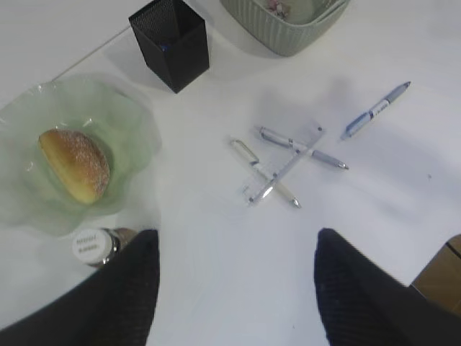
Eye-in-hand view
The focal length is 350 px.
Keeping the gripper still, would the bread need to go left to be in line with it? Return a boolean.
false
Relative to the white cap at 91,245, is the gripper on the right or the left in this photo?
right
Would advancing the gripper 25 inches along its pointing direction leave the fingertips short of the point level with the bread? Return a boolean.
false
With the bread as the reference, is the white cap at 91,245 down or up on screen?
down
